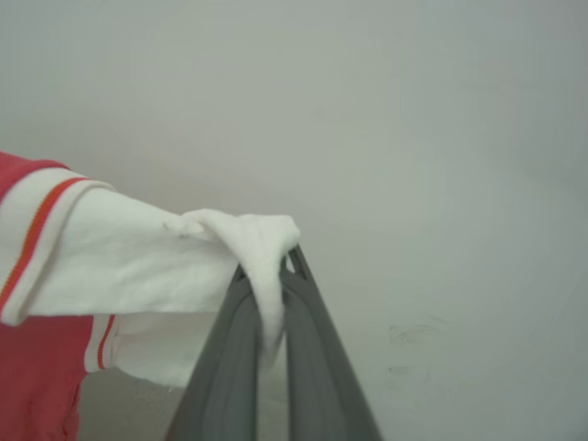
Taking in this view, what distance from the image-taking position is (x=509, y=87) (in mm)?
414

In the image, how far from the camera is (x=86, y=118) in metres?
0.456

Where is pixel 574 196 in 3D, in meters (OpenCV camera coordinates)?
(0.421, -0.036, 0.463)

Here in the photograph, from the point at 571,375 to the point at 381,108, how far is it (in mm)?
623

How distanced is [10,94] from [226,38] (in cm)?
38.8

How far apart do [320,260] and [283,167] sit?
17.6 cm

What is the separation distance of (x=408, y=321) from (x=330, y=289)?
0.521 ft

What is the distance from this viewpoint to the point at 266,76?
424 millimetres

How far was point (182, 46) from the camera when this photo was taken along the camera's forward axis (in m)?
0.413

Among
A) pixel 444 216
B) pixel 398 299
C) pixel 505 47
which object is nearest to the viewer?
pixel 505 47

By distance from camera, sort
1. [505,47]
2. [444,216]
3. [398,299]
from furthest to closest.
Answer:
[398,299] → [444,216] → [505,47]

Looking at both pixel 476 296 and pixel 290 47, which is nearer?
pixel 290 47

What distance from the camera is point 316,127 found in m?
0.447

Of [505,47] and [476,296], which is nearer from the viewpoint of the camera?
[505,47]

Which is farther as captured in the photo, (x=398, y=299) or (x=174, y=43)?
(x=398, y=299)

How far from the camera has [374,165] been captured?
1.519ft

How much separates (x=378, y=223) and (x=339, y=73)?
23.7 centimetres

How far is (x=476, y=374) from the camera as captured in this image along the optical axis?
1.986ft

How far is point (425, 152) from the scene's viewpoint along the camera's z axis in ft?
1.487

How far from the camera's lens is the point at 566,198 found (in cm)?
46.6

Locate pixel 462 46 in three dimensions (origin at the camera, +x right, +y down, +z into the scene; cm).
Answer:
(22.2, -22.9, 40.0)

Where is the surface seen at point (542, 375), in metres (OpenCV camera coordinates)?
(0.486, 0.303, 0.599)

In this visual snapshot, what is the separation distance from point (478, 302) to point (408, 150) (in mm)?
306
